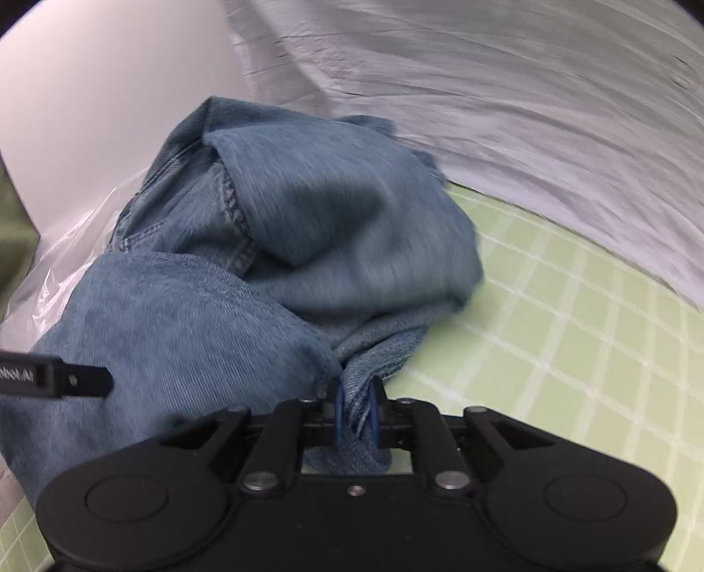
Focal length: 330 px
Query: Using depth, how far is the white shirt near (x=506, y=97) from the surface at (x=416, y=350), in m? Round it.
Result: 0.26 metres
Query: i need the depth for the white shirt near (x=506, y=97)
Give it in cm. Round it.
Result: 25 centimetres
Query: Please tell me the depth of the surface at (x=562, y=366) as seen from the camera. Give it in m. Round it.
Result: 0.17 metres
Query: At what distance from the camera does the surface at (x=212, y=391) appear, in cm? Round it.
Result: 13 centimetres
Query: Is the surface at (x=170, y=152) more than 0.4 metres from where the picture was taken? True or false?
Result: False
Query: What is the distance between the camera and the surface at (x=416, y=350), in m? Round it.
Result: 0.19 metres
